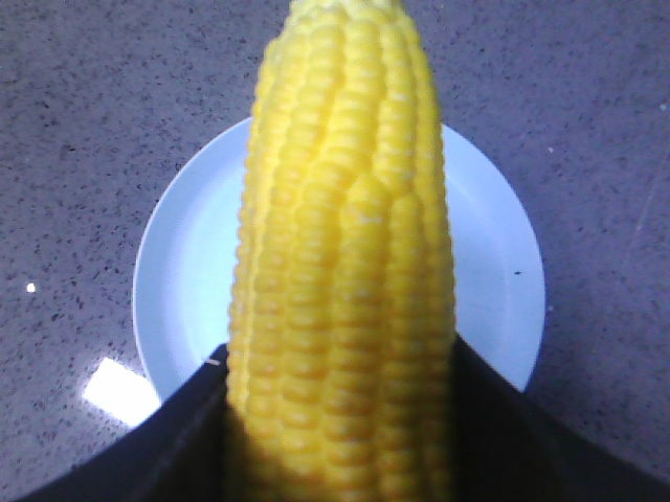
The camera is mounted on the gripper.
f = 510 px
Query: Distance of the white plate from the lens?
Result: ~25.3 centimetres.
